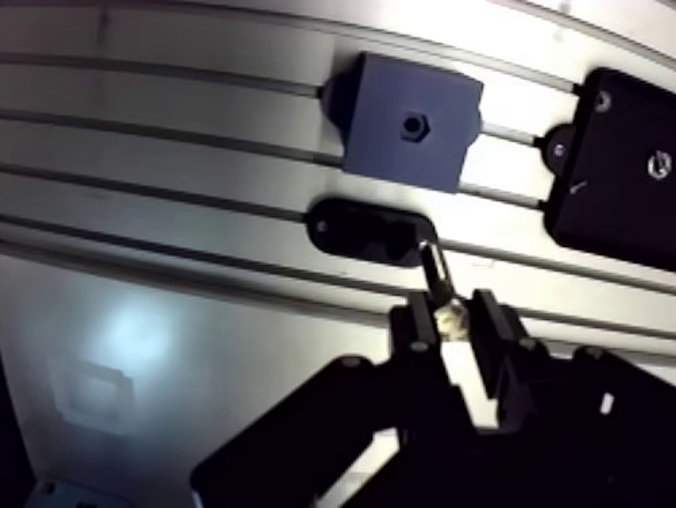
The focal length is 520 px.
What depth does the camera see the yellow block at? not in frame
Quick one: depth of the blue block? roughly 315 mm
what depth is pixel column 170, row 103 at roughly 373 mm
